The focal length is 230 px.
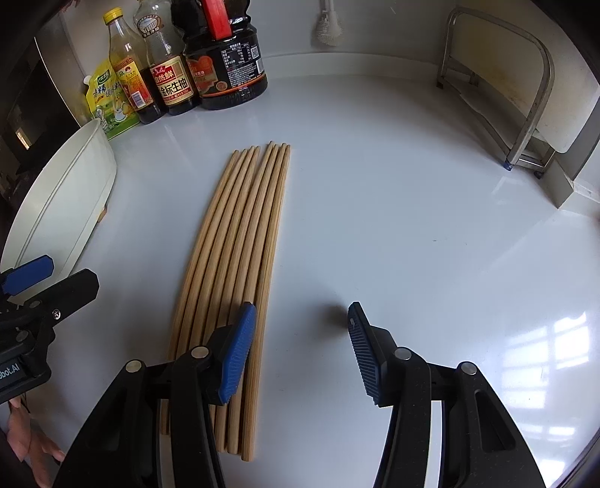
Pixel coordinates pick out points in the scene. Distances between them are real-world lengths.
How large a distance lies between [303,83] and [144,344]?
363 mm

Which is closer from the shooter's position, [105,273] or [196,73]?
[105,273]

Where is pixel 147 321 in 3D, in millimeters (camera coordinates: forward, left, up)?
(135, 112, -48)

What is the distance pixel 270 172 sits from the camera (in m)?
0.18

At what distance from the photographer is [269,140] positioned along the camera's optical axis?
206mm

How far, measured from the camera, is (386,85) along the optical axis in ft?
0.85

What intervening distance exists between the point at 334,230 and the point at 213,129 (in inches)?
7.89

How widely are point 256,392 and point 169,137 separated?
0.31 m

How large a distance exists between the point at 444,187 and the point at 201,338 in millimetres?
215

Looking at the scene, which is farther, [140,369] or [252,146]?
[252,146]

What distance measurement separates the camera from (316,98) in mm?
242

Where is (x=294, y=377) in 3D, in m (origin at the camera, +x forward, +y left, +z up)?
(0.114, 0.004, -0.067)

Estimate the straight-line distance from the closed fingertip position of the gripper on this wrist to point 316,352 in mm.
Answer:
21

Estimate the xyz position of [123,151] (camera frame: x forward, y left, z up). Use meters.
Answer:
(0.260, 0.285, 0.167)

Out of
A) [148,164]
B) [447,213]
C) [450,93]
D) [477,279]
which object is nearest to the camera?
[477,279]

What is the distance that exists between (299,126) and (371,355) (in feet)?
0.72

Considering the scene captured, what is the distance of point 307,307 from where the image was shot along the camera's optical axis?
0.13 meters

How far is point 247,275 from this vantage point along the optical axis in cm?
14.0

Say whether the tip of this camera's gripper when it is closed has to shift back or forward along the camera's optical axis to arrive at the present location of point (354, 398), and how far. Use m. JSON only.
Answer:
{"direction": "back", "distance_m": 0.023}

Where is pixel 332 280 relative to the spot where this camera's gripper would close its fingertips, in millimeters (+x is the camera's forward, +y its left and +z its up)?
(8, -17, 22)

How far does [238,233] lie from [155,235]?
84 mm

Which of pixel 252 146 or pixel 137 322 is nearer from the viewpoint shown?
pixel 137 322

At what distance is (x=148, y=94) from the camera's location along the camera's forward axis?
0.24 meters

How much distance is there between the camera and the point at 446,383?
6.3 centimetres

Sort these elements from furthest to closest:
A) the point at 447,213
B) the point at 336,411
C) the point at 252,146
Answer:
the point at 252,146
the point at 447,213
the point at 336,411

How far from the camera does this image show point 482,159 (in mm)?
177

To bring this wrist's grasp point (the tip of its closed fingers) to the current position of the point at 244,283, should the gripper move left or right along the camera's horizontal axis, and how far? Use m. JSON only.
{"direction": "left", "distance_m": 0.036}
